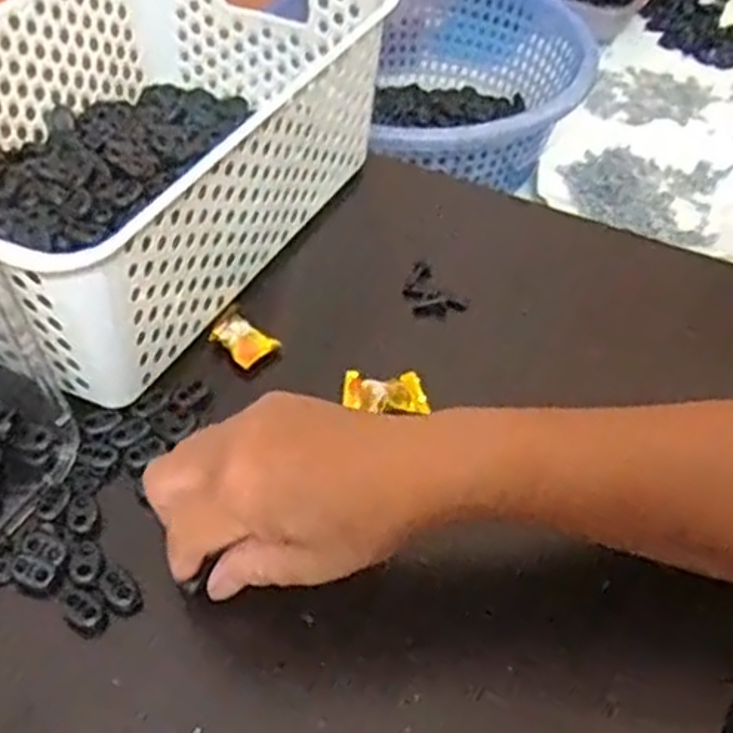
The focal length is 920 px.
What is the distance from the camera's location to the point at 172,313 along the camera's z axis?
46.6cm

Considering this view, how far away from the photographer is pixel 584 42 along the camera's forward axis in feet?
2.465

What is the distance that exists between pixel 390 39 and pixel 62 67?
381 mm

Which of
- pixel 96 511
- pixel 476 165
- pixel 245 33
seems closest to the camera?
pixel 96 511

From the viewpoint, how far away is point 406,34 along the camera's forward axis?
2.874 feet

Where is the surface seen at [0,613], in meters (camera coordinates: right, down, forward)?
(-0.159, 0.108, 0.388)

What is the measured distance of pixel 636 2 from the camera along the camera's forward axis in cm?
97.7

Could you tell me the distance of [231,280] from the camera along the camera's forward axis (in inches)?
19.94

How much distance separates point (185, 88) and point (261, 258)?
211mm

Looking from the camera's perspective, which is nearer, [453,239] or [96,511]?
[96,511]

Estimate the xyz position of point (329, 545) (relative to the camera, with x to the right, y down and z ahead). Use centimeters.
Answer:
(-1.4, 6.6, 33.4)

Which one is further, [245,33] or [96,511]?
[245,33]

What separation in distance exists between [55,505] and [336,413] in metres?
0.152

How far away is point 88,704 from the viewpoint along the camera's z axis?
0.357m

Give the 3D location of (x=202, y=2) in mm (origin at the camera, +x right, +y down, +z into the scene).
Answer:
(-112, -246, 629)

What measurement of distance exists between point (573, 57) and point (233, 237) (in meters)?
0.401

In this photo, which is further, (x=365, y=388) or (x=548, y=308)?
(x=548, y=308)

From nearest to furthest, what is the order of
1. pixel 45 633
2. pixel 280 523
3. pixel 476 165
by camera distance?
pixel 280 523
pixel 45 633
pixel 476 165

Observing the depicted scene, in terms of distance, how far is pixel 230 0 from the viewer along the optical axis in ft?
2.032

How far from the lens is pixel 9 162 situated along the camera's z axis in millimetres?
549

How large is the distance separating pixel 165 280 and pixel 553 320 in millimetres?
238

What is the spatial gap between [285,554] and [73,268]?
151mm

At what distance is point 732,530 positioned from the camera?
34.9 cm
